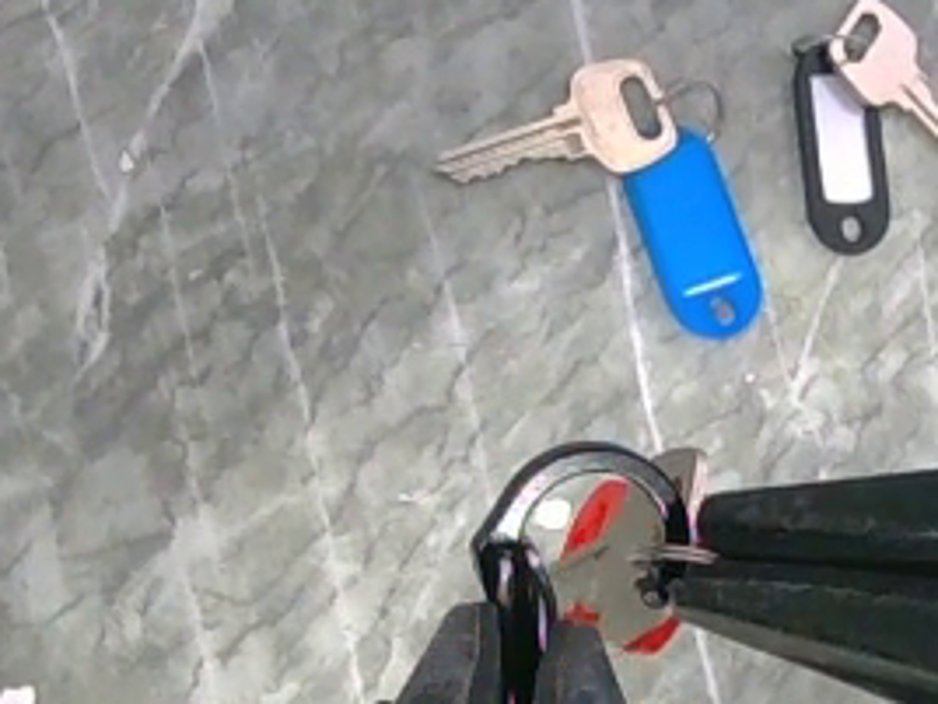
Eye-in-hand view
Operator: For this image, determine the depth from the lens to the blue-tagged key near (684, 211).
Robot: It's 29.8 cm away.
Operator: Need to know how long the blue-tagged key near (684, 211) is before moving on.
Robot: Maybe 4.0 cm.
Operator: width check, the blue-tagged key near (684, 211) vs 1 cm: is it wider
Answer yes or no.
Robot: Yes
